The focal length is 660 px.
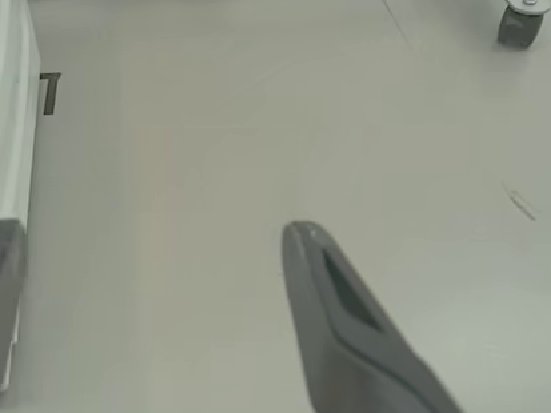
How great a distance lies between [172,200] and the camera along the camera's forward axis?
23.49 inches

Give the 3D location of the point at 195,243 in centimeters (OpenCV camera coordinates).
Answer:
(-6.8, 3.1, 56.6)

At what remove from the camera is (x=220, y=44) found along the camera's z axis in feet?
2.534

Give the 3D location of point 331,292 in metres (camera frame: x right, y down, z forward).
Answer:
(0.007, 0.011, 0.092)

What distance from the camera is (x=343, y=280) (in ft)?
0.313

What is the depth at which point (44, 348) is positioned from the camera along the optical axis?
48.0 centimetres

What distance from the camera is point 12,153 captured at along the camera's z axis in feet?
1.651

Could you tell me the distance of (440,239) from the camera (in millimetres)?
595

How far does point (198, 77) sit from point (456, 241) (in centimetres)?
31.5

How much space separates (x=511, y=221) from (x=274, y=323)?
231mm

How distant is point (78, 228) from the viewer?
0.562m

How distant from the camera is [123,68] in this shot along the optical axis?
0.727 metres

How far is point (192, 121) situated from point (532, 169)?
31.6 cm

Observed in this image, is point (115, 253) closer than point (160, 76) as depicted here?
Yes

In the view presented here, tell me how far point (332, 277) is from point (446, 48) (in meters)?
0.740

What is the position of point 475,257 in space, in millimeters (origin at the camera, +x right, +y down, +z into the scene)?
(158, 41, 586)

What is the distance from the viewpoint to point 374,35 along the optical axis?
801mm

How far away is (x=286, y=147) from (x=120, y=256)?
204mm
